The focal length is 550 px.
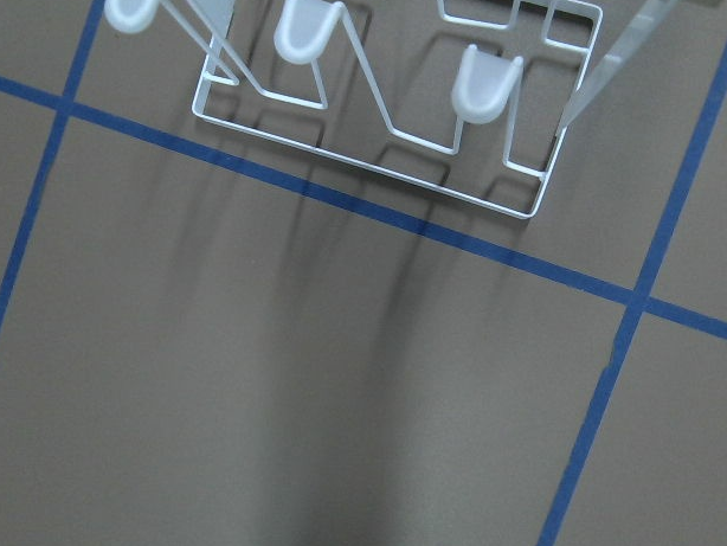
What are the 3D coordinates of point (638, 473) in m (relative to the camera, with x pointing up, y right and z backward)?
(-0.123, 0.169, -0.334)

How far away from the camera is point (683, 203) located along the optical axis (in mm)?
328

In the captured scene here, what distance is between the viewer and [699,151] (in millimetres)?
327

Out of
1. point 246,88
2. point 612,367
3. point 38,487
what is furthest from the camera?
point 38,487

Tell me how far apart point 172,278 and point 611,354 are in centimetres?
28.7

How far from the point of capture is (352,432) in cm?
35.6

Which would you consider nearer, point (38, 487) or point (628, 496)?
point (628, 496)

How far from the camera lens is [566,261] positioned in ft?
1.11

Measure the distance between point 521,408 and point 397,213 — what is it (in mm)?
145

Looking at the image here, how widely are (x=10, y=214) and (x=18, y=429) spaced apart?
15.1 centimetres

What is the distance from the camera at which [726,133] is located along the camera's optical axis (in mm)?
324

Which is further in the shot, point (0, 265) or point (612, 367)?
point (0, 265)

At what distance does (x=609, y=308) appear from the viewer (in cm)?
33.5

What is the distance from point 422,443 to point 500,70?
0.24m

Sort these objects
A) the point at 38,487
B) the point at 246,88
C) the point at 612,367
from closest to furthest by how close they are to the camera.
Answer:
the point at 612,367 < the point at 246,88 < the point at 38,487

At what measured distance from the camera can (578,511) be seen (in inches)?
13.35

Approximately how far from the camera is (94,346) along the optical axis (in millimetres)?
378

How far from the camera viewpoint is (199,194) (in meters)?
0.37

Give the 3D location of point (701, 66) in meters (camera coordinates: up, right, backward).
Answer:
(0.124, 0.203, -0.326)

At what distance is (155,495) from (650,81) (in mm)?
416

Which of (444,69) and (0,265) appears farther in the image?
(0,265)

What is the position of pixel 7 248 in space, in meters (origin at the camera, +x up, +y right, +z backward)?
(0.017, -0.250, -0.385)

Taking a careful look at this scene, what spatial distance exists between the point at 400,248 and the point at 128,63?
0.22m
